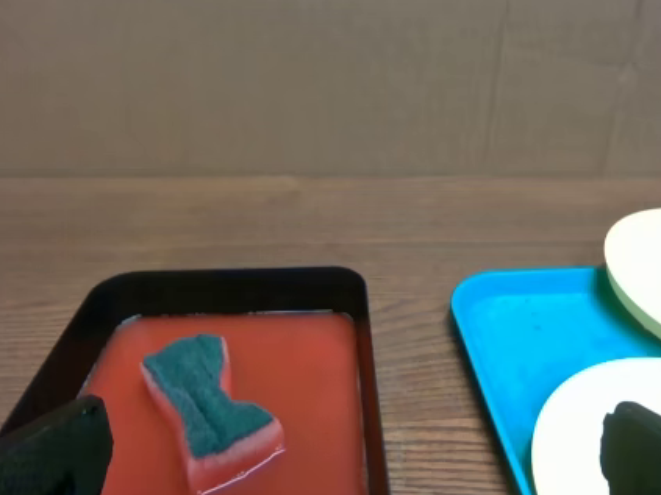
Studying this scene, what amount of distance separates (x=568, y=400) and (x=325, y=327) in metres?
0.165

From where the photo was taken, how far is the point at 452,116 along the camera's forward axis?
23.07 inches

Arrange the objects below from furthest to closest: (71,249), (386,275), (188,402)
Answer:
(71,249), (386,275), (188,402)

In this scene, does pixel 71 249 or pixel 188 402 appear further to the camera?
pixel 71 249

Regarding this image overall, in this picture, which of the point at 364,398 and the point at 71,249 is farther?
the point at 71,249

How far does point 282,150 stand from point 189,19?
0.172 metres

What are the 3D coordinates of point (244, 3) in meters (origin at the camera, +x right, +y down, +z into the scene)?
(-0.090, -0.258, 0.540)

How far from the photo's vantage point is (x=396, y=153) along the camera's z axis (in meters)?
0.612

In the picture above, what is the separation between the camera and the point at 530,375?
12.64 inches

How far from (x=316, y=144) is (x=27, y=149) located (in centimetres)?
35.5

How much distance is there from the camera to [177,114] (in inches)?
23.77

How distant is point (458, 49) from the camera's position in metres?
0.550

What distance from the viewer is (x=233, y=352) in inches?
13.66

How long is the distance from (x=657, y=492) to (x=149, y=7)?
60.7 cm

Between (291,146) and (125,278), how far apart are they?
12.11 inches

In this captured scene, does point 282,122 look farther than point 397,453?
Yes

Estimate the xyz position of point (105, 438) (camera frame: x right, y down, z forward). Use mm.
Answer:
(-42, 36, 97)

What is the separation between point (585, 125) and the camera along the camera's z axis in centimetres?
58.2

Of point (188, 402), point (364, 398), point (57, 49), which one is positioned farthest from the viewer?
point (57, 49)

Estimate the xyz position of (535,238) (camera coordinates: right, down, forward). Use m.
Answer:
(0.197, -0.009, 0.478)

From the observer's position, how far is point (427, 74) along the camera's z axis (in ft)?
1.854

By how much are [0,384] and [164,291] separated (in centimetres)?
11.4

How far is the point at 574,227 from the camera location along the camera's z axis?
49.4cm
